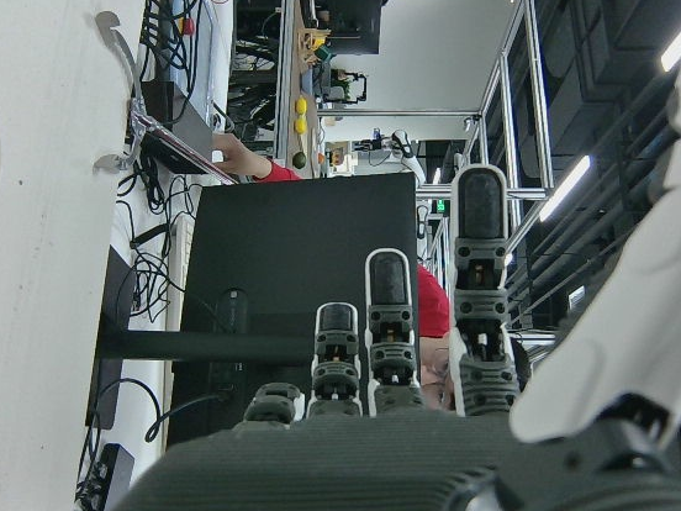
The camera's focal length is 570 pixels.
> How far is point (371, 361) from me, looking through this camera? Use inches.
8.7 in.
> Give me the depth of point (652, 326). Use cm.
7.0 cm.
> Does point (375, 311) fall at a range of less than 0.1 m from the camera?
No.
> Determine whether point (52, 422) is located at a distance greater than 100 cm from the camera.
No.
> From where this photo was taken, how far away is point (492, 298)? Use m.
0.184 m.
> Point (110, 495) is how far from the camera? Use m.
0.735 m.
